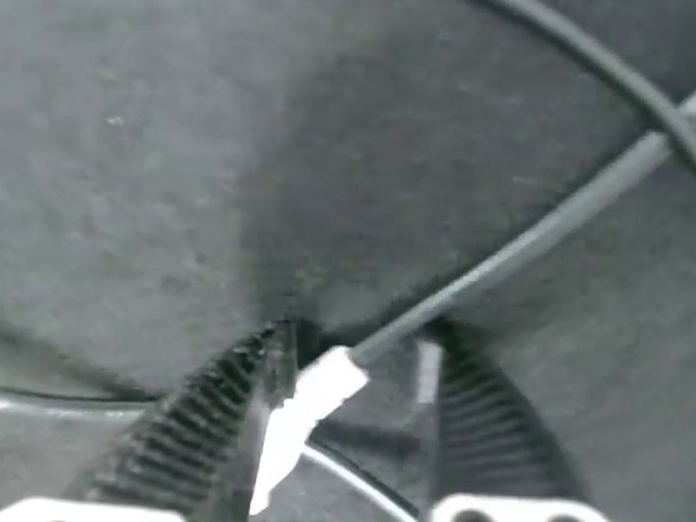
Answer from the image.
Q: What's the camera's distance to the spot at (153, 133), in centimetres? Digits only.
A: 9.5
Q: What's the camera's distance to the spot at (664, 76), in centimetres? Digits only.
A: 8.9
Q: What's the camera's distance to the spot at (199, 224), in centimetres? Digits only.
A: 10.3
